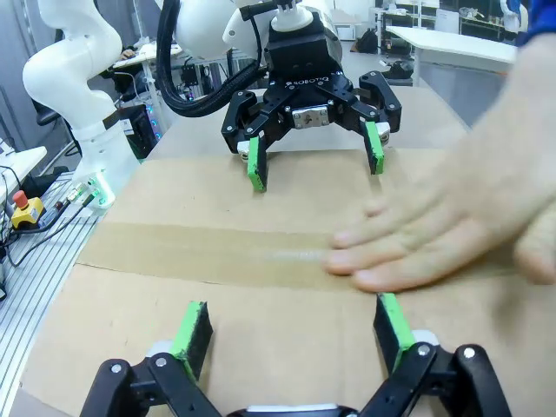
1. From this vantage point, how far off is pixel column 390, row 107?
Estimated at 9.1 inches.
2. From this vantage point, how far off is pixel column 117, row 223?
Estimated at 8.5 inches.
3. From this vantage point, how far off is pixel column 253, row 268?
Estimated at 6.8 inches.
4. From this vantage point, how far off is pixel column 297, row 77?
Estimated at 10.7 inches.
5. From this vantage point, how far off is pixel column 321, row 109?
Estimated at 10.1 inches.
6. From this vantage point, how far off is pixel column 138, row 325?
Estimated at 5.9 inches.
